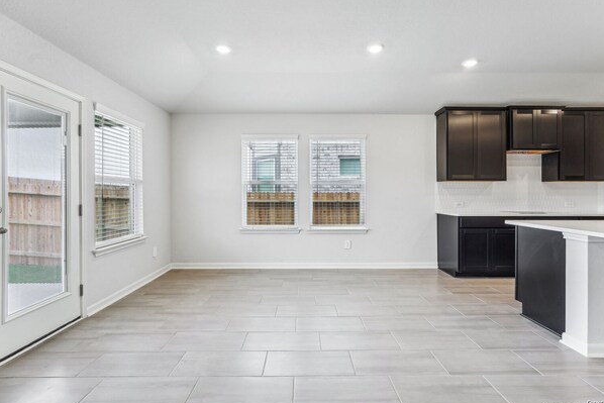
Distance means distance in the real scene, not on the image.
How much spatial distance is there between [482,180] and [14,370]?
5.58m

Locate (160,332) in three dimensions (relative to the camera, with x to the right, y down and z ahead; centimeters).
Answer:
(-122, 113, 305)

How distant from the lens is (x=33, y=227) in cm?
282

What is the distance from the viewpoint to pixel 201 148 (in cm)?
555

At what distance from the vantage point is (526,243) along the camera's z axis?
3271mm

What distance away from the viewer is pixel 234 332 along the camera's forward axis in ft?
9.91

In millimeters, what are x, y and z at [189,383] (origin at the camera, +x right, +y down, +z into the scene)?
(-704, 1136, 2223)

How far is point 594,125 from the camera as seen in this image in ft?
17.2

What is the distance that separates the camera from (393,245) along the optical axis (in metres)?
5.56

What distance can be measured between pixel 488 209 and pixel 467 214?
83 centimetres

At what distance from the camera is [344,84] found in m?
4.71

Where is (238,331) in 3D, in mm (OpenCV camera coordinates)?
(-542, 1119, 3043)

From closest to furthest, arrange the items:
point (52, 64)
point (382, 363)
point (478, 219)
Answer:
point (382, 363) → point (52, 64) → point (478, 219)

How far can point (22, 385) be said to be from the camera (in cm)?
222

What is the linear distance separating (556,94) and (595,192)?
1799mm

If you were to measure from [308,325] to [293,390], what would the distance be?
1036 mm

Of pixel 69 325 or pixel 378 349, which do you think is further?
pixel 69 325

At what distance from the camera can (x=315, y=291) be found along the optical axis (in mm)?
4281

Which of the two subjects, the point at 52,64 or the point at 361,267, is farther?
the point at 361,267

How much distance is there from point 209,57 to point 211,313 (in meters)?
2.83

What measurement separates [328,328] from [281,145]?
3204 mm

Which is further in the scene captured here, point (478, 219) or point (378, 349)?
point (478, 219)

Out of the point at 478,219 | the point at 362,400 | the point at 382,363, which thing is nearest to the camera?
the point at 362,400
